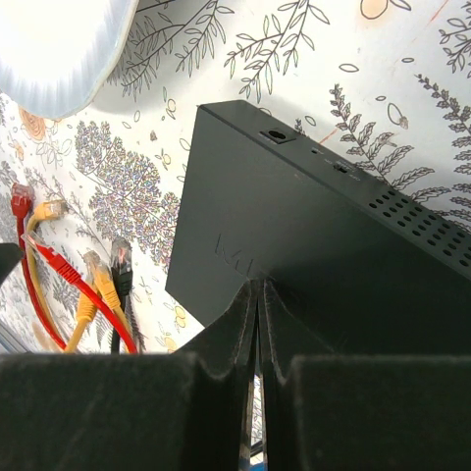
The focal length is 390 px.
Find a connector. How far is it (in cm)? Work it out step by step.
Pixel: (23, 196)
Edges: (16, 217), (25, 185)
Size in pixels = √((25 - 16)² + (217 - 185)²) = 33 px
Real size ≈ 3.0 cm
Distance = focal length · real size / size in pixels = 390 · 3.0 / 33 = 35.5 cm
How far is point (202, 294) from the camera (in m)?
0.18
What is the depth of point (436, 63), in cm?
11.1
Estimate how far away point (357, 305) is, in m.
0.12
